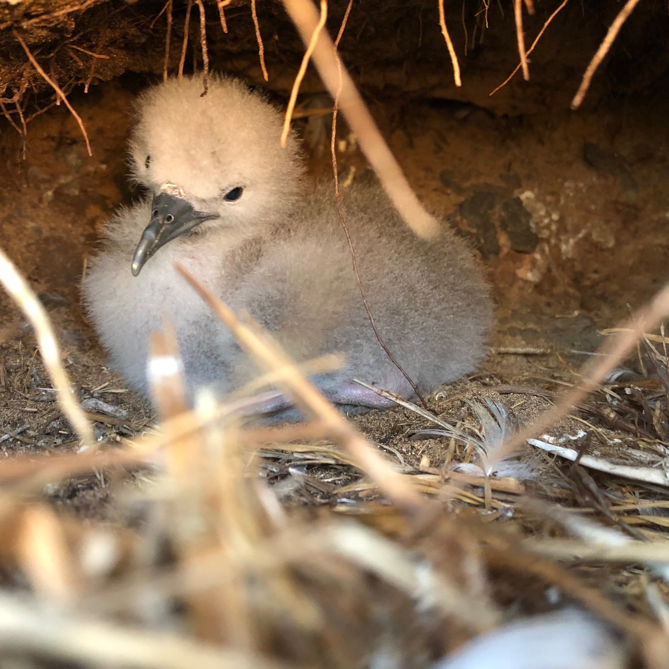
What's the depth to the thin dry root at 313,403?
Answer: 26.4 cm
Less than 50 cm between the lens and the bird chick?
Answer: Yes
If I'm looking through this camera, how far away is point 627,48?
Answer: 44.2 cm
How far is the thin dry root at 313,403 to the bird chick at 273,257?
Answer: 12.8 cm
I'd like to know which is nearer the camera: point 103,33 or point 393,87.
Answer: Point 103,33
